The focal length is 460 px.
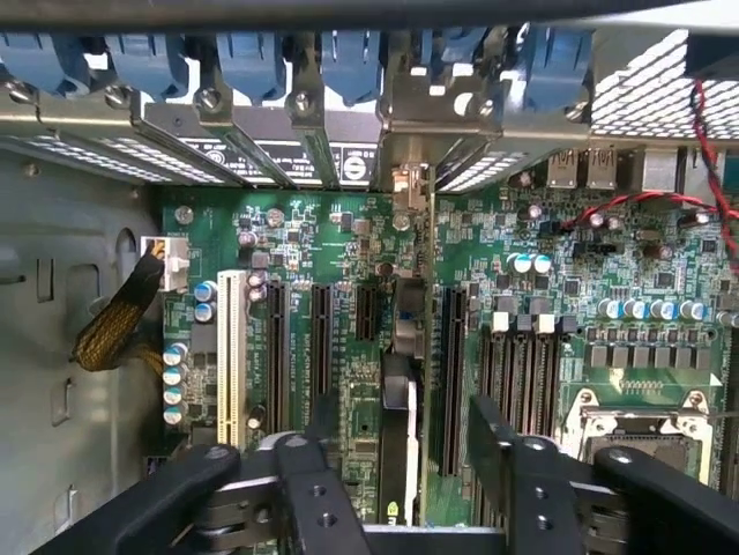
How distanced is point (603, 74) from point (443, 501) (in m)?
0.19

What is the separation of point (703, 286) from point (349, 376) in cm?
17.8

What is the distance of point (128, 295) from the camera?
0.15 meters

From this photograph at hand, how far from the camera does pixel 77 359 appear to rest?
0.485 ft

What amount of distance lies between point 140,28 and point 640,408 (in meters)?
0.25

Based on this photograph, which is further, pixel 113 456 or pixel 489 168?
pixel 113 456

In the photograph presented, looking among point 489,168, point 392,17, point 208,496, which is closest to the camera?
point 392,17

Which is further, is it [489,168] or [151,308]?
[151,308]

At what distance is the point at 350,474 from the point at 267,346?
0.07 m

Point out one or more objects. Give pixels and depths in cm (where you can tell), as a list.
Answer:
- gpu (398, 430)
- CPU socket (641, 422): 22.2 cm
- green motherboard (335, 248): 21.3 cm

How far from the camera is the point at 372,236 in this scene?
213 millimetres

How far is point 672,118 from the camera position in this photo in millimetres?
150

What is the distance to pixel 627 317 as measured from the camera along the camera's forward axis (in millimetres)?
219

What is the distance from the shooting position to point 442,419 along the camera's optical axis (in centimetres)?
21.7

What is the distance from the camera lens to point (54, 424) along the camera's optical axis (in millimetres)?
150

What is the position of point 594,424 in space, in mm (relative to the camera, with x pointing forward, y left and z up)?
(216, -108, -68)

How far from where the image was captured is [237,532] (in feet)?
0.30

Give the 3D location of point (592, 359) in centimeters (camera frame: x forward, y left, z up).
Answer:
(21.4, -10.6, -3.6)
